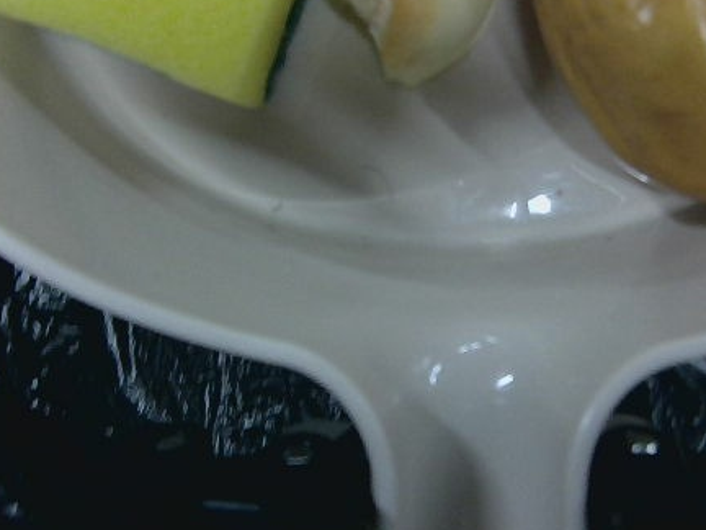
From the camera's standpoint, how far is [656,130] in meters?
0.131

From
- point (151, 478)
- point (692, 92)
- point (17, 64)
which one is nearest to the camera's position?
point (151, 478)

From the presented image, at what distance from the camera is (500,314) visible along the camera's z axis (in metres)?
0.129

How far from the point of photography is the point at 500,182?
0.494 feet

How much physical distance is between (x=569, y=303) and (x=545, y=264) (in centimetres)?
1.3

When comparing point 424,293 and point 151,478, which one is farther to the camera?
point 424,293

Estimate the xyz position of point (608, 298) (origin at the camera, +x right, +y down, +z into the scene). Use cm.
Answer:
(4.5, 0.6, 13.0)

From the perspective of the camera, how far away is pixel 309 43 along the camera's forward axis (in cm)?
14.8

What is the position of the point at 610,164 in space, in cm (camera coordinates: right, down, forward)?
(5.1, -2.0, 14.7)

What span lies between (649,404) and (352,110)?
9.4 centimetres

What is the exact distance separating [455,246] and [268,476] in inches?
2.49

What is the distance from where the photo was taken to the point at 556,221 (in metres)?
0.148

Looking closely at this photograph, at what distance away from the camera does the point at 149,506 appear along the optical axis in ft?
0.322

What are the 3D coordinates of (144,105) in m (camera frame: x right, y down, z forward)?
(-0.041, -0.032, 0.153)

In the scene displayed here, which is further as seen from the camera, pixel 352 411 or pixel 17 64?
pixel 17 64

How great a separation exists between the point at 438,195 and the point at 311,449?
63mm

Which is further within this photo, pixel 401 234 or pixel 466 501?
pixel 401 234

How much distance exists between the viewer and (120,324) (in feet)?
0.648

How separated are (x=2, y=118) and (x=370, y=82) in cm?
6.7

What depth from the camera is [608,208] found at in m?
0.147

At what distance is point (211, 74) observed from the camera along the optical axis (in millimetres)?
137

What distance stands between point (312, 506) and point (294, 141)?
7.7cm

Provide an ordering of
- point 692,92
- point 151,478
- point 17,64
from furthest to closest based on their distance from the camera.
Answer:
point 17,64 → point 692,92 → point 151,478
